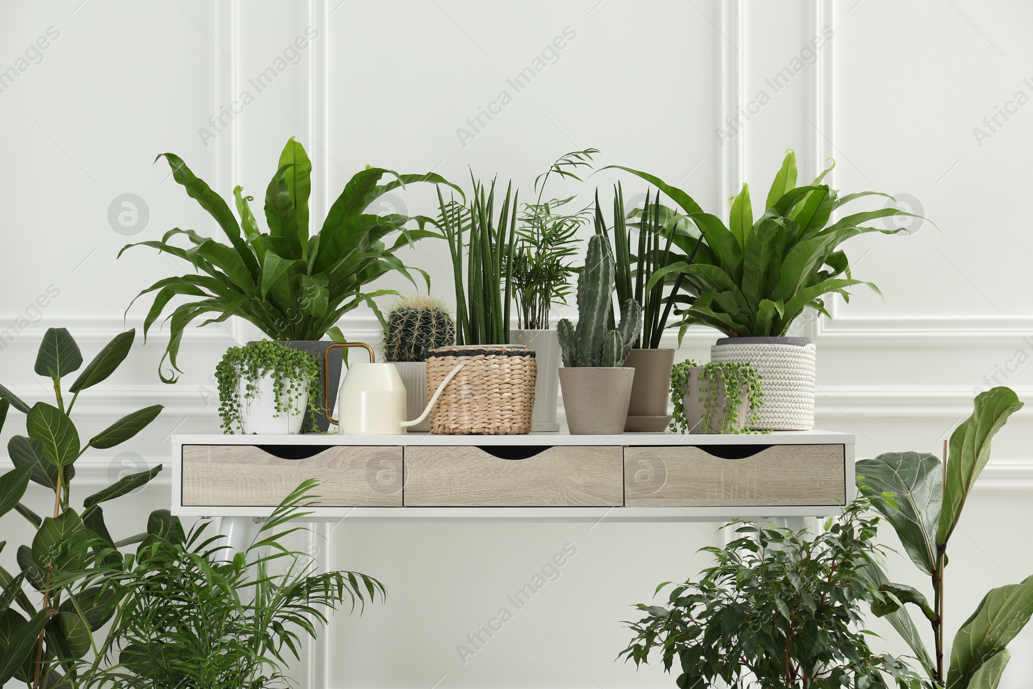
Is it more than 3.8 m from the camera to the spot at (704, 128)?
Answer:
no
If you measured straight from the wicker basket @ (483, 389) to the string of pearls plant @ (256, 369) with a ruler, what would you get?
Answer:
roughly 0.36 m
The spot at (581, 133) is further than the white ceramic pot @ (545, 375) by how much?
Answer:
roughly 0.29 m
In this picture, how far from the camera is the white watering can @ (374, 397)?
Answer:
roughly 1.43 m
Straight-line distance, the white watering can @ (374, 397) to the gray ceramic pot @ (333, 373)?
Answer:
roughly 0.14 m
